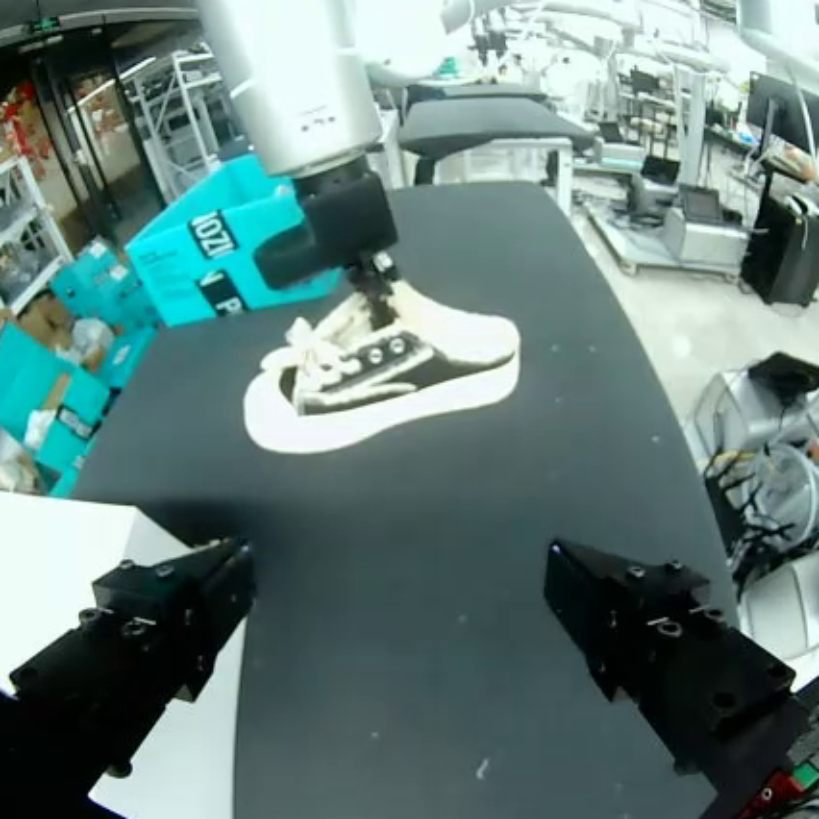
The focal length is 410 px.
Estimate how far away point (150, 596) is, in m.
0.063
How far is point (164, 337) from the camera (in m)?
0.555
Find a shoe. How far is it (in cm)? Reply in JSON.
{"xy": [345, 379], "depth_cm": 32.2}
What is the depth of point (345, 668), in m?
0.239
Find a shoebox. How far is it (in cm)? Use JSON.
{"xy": [191, 258], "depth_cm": 47.5}
